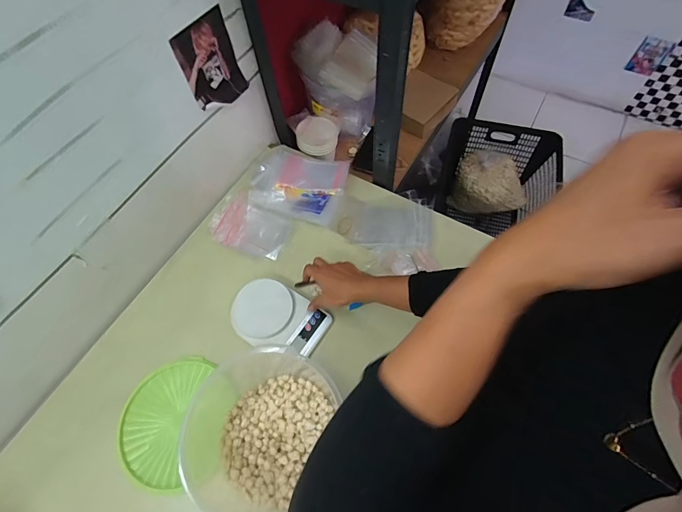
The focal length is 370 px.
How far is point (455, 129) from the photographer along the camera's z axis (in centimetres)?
159.5

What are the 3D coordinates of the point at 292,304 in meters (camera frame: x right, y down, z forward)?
(-0.094, 0.094, 0.712)

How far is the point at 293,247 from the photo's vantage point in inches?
30.57

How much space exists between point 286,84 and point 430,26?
0.56 meters

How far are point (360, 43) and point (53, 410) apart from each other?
3.244ft

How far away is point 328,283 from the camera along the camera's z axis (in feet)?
2.09

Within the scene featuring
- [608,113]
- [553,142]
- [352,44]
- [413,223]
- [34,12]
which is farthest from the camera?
[608,113]

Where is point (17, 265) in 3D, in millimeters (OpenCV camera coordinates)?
(-490, 15, 553)

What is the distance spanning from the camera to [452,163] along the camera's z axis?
1.68 m

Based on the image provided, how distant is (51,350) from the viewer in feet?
2.14

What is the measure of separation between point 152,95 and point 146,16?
12.0 centimetres

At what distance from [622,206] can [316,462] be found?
8.89 inches

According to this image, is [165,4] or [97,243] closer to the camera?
[165,4]

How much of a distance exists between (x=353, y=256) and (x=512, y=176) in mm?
1037

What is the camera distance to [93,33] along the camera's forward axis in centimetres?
48.1

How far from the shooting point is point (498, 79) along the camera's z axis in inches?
79.57

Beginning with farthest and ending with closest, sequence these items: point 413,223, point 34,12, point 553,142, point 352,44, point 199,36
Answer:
point 553,142 > point 352,44 > point 413,223 > point 199,36 > point 34,12

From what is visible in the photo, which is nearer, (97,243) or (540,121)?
(97,243)

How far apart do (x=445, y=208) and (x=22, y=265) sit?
1.46 metres

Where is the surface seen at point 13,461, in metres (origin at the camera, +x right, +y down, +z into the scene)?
(-0.548, 0.344, 0.611)

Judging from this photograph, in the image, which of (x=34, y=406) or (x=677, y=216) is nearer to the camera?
(x=677, y=216)

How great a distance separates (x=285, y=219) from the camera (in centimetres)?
82.7

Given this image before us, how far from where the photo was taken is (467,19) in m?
1.11
